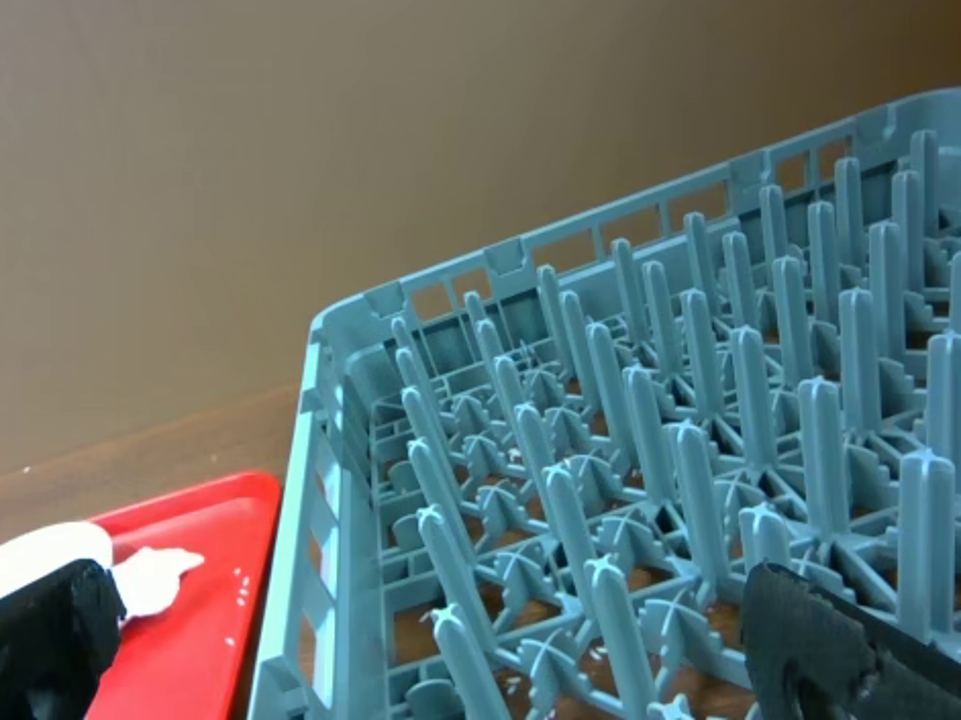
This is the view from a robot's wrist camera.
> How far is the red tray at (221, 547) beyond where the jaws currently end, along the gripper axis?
Roughly 272 mm.
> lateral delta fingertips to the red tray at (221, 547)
138 mm to the left.
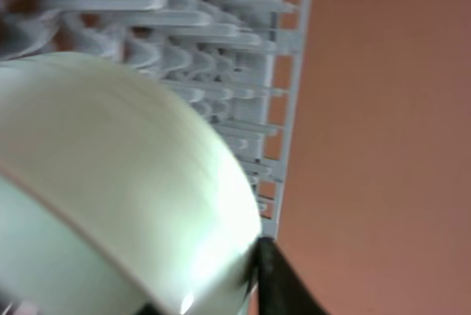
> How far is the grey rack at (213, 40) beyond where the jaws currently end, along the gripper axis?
Roughly 312 mm.
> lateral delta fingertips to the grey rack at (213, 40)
22 mm to the left.
